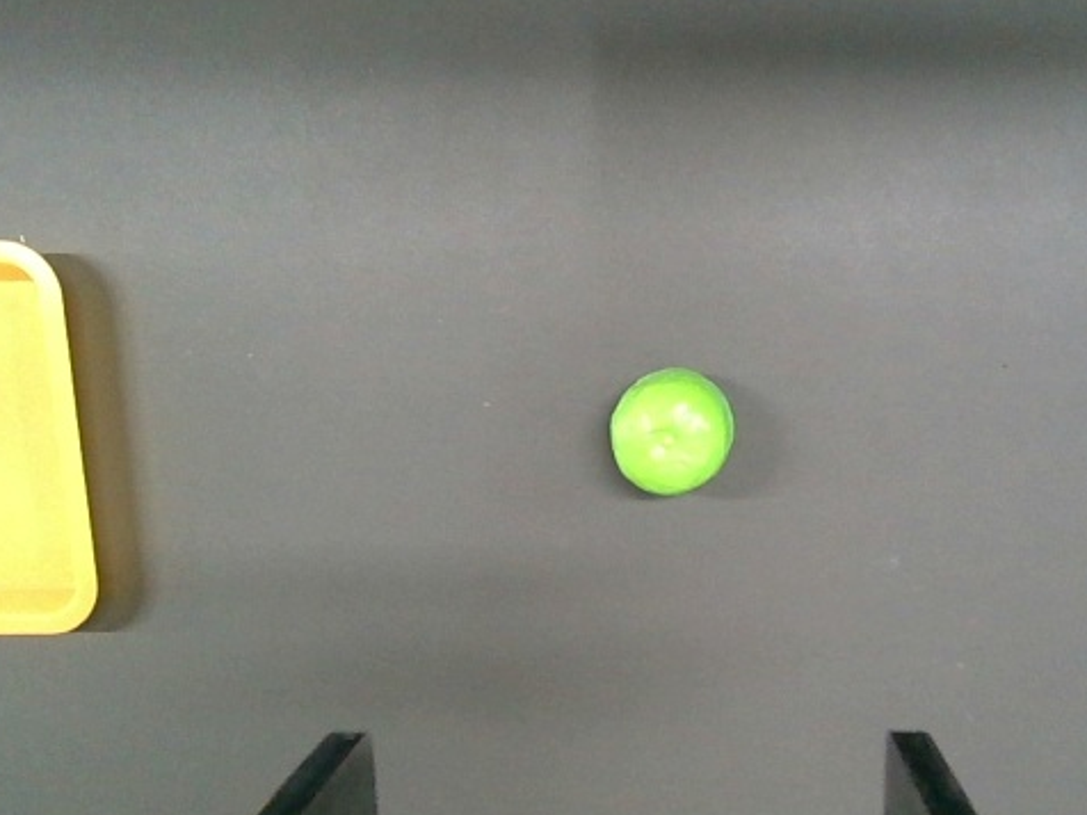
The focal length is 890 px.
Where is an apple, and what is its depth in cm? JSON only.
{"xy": [672, 430], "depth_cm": 51.7}
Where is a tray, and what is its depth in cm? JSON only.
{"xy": [3, 587], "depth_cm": 62.9}
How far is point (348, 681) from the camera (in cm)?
63.0
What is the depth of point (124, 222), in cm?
58.9
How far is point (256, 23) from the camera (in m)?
0.56
